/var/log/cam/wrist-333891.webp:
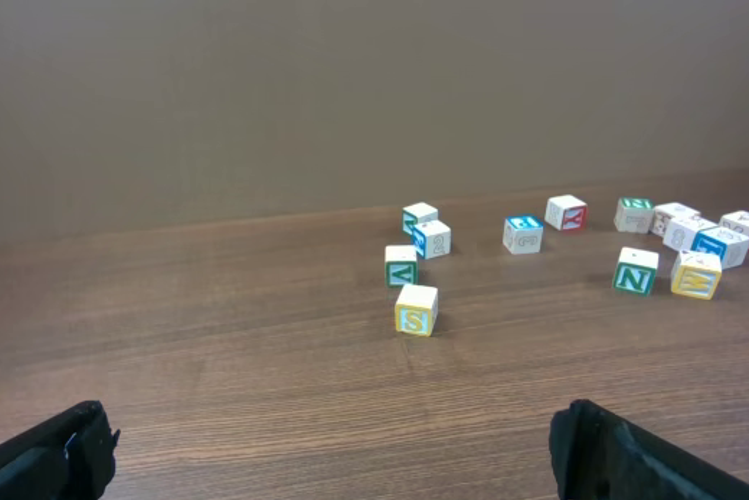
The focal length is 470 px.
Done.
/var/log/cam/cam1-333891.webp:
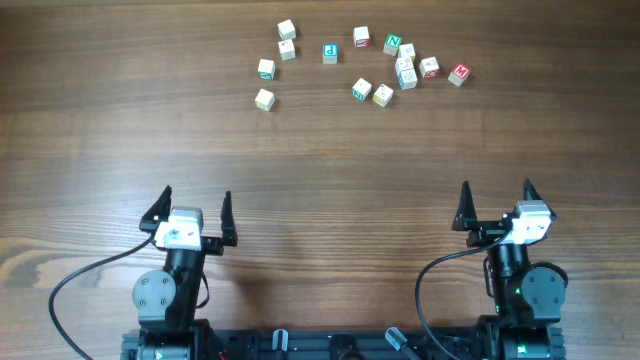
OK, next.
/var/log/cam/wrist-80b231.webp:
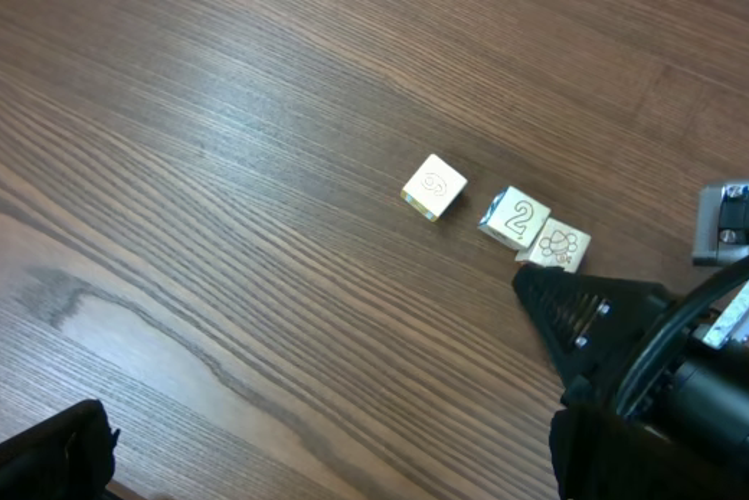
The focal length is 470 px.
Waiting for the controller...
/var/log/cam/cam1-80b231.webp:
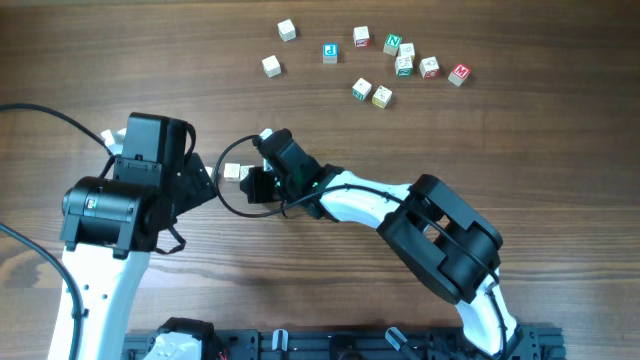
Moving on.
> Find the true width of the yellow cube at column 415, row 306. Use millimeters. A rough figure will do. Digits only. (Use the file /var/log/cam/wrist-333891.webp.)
35
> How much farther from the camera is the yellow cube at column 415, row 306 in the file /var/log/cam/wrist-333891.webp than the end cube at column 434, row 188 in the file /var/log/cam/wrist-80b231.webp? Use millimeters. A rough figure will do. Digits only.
81
